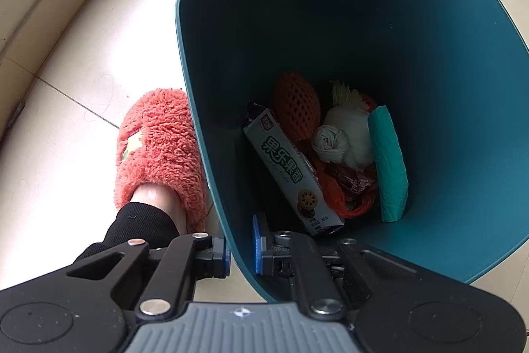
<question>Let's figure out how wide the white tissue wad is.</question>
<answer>I'd put it at 0.05 m.</answer>
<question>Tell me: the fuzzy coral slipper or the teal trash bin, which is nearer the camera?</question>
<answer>The teal trash bin sits closer.</answer>
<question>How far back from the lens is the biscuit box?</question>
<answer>The camera is 0.36 m from the biscuit box.</answer>
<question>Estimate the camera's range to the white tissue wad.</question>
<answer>Roughly 0.34 m from the viewpoint.</answer>
